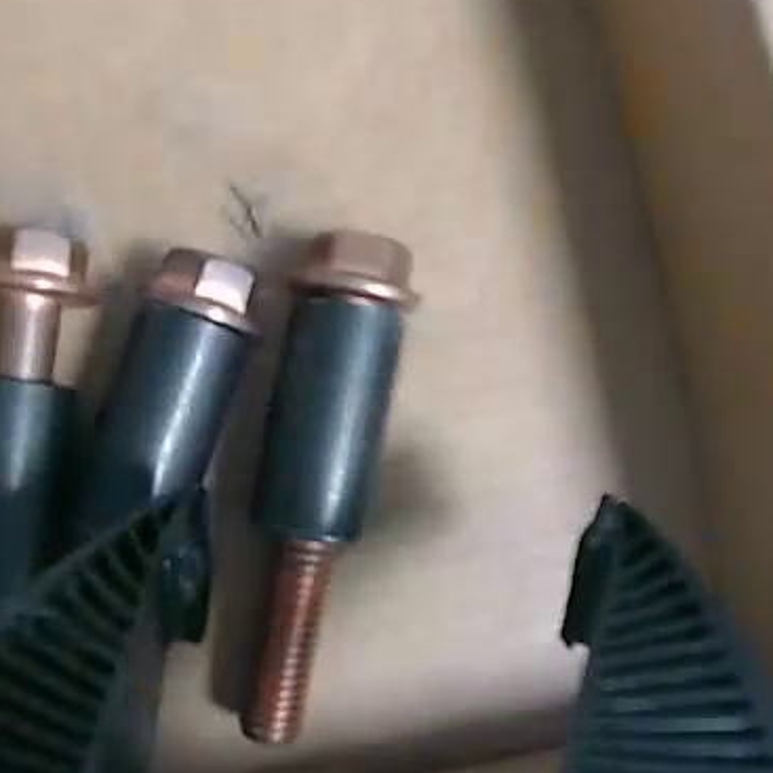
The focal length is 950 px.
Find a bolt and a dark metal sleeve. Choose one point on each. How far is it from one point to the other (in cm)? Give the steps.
Bolt: at (26, 274), depth: about 14.5 cm
Dark metal sleeve: at (340, 350), depth: about 14.4 cm
Offset across the image: about 4.9 cm
Depth offset = 14.5 - 14.4 = 0.1 cm
Distance = sqrt(offset across the image^2 + depth offset^2) = sqrt(4.9^2 + 0.1^2) = 4.9 cm
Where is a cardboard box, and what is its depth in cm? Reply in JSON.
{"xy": [523, 60], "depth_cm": 17.1}
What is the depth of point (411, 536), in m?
0.16
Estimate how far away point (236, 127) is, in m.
0.17
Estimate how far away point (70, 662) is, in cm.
9.3
